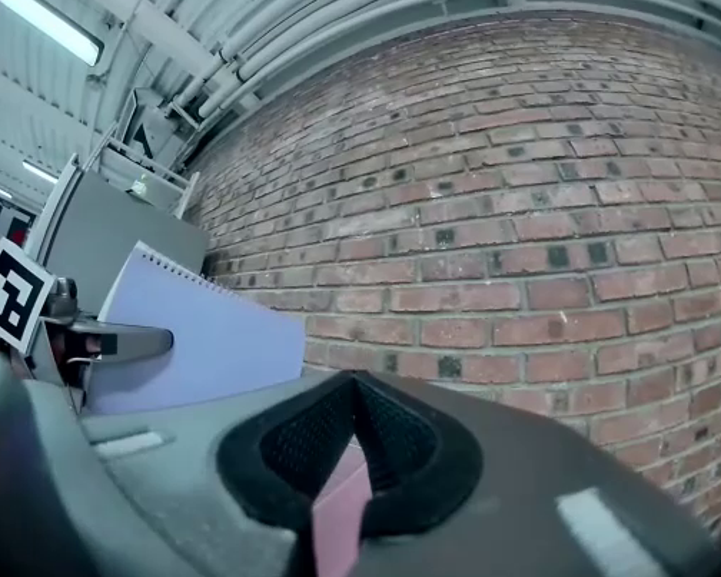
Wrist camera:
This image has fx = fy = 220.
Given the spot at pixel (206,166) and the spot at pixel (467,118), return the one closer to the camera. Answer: The spot at pixel (467,118).
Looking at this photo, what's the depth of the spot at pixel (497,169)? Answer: Approx. 36.4 cm.
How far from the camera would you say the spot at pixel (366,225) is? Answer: Approx. 47.8 cm.
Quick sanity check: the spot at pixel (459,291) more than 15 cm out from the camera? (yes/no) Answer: Yes.
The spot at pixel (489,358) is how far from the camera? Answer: Approx. 31.9 cm.
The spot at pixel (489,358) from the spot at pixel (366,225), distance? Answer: Approx. 36.0 cm.
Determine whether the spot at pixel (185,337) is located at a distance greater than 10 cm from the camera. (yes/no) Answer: Yes.
